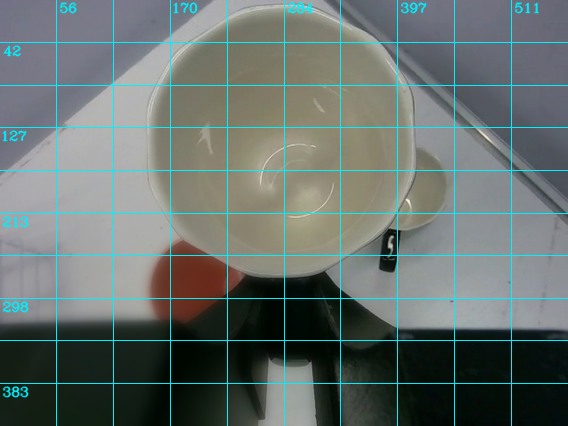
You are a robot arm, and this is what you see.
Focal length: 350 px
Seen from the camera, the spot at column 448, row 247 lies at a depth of 0.406 m.
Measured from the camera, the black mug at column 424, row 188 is 0.415 m away.
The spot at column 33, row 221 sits 0.540 m from the camera.
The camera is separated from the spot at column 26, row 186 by 0.560 m.
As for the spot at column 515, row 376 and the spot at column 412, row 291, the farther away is the spot at column 412, row 291.
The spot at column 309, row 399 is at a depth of 0.398 m.
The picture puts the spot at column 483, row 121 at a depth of 0.453 m.
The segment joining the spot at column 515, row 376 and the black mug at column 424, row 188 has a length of 0.411 m.
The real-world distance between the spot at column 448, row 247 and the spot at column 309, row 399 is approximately 0.237 m.
